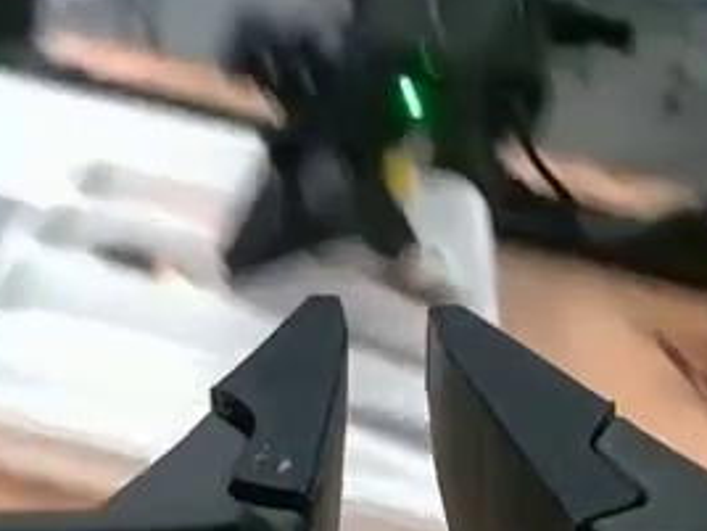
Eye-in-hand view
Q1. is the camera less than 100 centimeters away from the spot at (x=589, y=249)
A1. Yes

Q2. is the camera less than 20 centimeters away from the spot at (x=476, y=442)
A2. Yes

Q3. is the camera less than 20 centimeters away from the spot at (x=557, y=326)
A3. No

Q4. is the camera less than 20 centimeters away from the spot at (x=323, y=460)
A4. Yes

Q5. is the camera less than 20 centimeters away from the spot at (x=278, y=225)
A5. No

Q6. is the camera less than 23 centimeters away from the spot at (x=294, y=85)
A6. No

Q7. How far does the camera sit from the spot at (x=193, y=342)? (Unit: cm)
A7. 47 centimeters

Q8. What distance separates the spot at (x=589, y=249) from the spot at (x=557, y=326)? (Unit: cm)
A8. 10 centimeters

